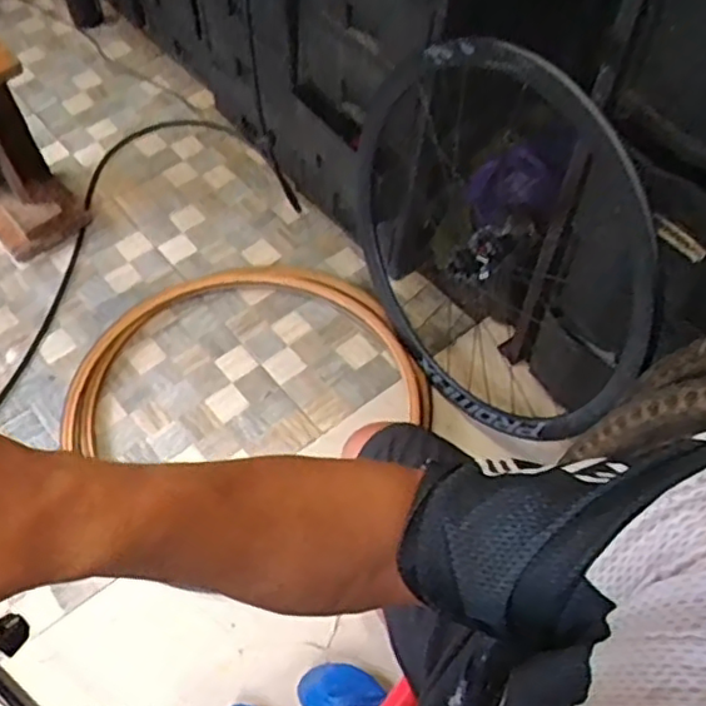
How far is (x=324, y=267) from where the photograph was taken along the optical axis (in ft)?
5.01

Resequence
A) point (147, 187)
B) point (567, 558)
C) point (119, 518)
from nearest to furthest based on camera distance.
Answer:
point (119, 518)
point (567, 558)
point (147, 187)

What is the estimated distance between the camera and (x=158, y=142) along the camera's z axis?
5.823 feet

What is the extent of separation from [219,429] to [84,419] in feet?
0.84

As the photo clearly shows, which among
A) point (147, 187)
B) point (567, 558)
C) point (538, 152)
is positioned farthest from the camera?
point (147, 187)

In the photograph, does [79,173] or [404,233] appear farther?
[79,173]

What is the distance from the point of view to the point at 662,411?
814 mm

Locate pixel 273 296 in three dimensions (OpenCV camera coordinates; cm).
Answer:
(-16.1, -11.5, 148.3)

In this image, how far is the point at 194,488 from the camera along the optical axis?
0.942ft

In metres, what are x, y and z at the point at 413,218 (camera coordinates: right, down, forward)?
(0.109, -0.243, 1.344)

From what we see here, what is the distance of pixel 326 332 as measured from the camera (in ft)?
4.79

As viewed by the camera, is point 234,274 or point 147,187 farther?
point 147,187

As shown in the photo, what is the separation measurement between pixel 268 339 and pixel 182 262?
30.0 cm

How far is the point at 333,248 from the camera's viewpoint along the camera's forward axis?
159.7cm

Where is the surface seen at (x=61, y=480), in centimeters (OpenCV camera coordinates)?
(-9.9, 4.3, 24.4)

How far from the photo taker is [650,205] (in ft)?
3.02

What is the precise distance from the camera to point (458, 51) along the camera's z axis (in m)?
1.01

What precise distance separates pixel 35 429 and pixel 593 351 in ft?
3.30

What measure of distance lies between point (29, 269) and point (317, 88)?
70.0cm

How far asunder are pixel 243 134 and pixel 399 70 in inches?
26.85

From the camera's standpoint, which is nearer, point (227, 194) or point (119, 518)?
point (119, 518)

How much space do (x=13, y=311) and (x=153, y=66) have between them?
2.963ft

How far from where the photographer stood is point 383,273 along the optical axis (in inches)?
57.41
